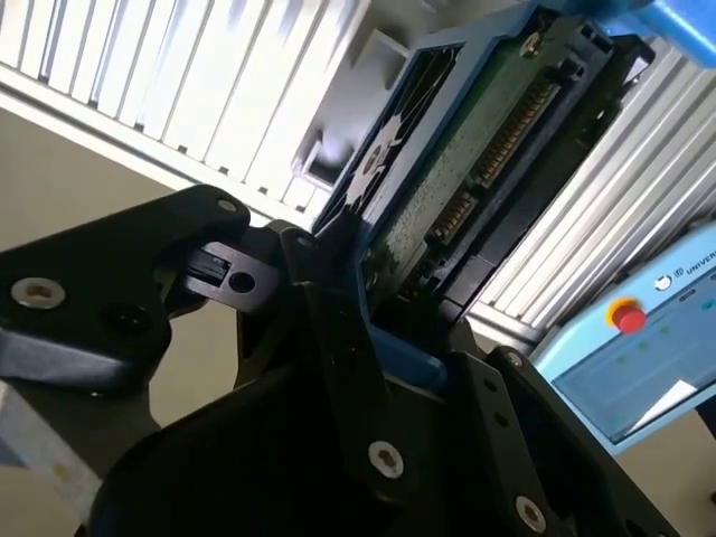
Estimate the distance between the camera and pixel <283, 308>.
A. 0.10 m B. 0.19 m
A
what is distance of pixel <237, 415> to the camera
A. 0.07 m B. 0.02 m C. 0.04 m
A
Length of the straight line joining pixel <648, 520> and pixel <430, 261>?
A. 0.30 m B. 0.07 m C. 0.19 m D. 0.11 m
B
Which is closer to where the photo was taken from, pixel <144, 194> or pixel <430, 261>?
A. pixel <144, 194> B. pixel <430, 261>
B
Along the viewing direction, how far away is pixel <603, 264>?
A. 0.20 m B. 0.47 m C. 0.13 m D. 0.31 m
B
